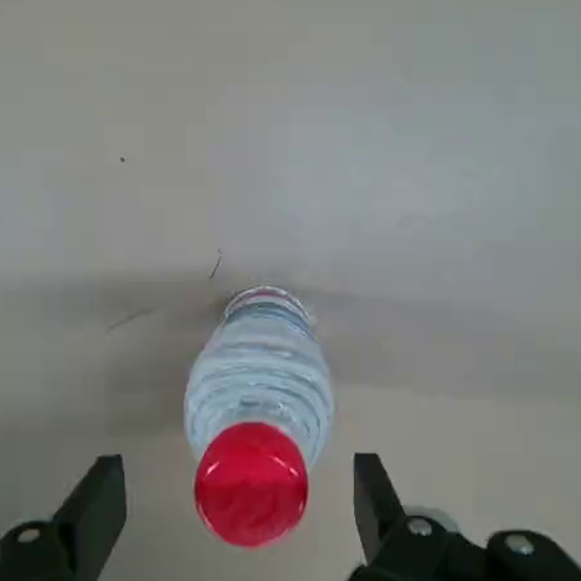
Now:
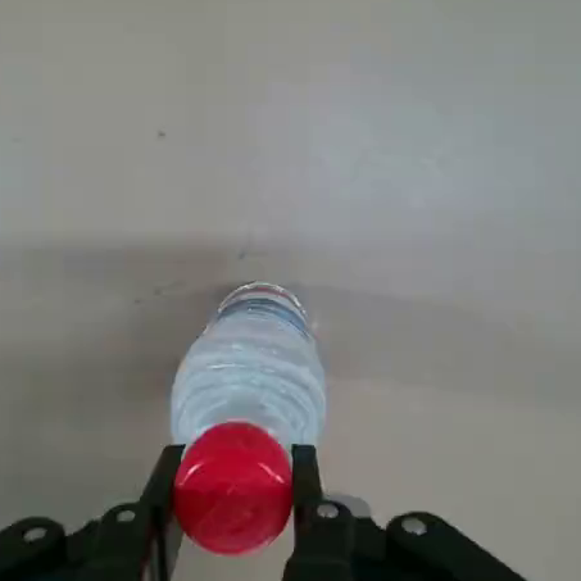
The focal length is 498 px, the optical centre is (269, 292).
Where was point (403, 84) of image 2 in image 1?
[368, 92]
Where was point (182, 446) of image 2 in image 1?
on the gripper
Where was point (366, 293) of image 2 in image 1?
[346, 306]
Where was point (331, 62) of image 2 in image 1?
[293, 75]
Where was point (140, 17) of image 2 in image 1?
[99, 43]
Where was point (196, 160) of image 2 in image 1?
[164, 182]
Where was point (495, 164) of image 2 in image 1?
[468, 166]
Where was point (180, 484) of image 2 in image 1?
on the gripper
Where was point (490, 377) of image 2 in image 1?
[482, 385]
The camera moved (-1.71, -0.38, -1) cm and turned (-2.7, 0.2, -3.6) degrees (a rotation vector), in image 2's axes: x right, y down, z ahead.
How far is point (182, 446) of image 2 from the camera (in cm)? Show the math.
In image 1: it moves with the camera, so can't triangulate
Depth ≈ 14.6 cm
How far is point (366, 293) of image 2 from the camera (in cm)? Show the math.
In image 1: (346, 306)
Lens distortion: small
With the camera's turn undone = (346, 306) rotated by (2.7, -0.2, 3.6) degrees = (344, 287)
Disparity in x = 344 - 366 = -22 px
Pixels from centre = 344 - 269 = 75 px
Depth = (focal length · move right - pixels from centre · move ahead) / disparity = (498 · (-1.71) - 75 · (-1)) / (-22) = (-851.58 - (-75)) / (-22) = -776.58 / (-22) = 35.3 cm
